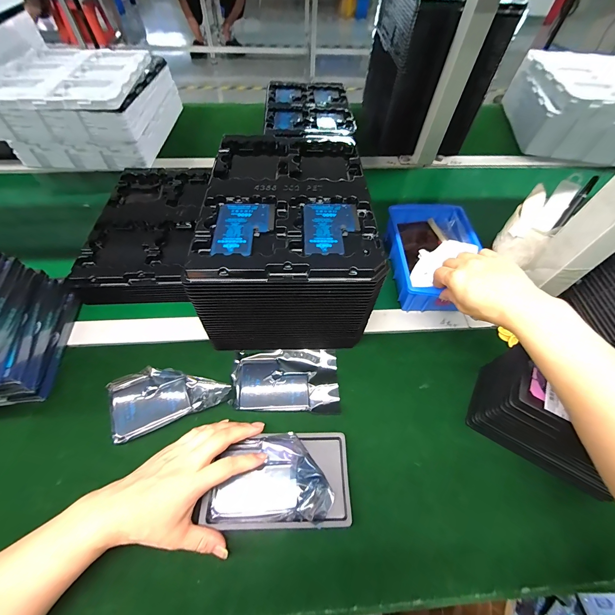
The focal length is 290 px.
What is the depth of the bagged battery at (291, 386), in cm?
39.3
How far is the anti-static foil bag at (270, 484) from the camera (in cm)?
32.5
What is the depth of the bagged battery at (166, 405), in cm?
38.1
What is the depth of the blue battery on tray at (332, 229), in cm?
33.7
